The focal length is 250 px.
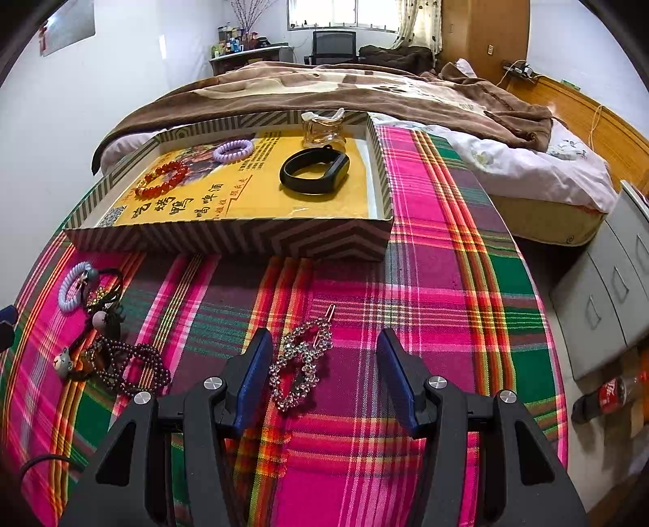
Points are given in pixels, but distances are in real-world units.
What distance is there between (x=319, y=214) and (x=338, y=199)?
0.025m

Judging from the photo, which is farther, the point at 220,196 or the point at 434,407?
the point at 220,196

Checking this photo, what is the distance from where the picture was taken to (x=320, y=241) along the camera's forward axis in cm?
14.7

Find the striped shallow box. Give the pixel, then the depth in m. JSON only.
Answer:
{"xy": [227, 239], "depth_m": 0.151}

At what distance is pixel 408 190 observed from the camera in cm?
21.4

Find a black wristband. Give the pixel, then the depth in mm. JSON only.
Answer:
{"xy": [314, 170], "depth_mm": 228}

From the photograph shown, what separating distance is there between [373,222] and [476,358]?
9.7cm

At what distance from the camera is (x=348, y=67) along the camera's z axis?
1312 mm

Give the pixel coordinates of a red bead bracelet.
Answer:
(162, 184)

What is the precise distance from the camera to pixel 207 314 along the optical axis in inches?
5.41

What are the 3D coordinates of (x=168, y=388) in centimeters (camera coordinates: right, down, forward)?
(-8.4, 6.4, 10.7)

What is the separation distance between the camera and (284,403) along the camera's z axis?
105 millimetres

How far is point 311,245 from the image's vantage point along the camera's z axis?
15.0cm

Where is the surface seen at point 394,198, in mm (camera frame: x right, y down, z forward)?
(63, -64, 205)

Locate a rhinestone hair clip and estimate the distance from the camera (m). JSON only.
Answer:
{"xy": [302, 363], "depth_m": 0.116}

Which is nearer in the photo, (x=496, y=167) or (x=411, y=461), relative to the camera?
(x=411, y=461)

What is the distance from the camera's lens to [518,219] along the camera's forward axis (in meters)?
0.533

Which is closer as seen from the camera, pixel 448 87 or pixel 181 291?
pixel 181 291

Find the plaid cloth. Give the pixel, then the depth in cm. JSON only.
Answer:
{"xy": [438, 292], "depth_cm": 14.4}

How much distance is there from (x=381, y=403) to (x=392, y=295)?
0.209 feet

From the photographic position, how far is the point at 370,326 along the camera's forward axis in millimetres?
132

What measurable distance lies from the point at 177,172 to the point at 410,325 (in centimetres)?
29.6

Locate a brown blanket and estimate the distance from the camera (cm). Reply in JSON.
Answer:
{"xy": [325, 89], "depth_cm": 70.3}
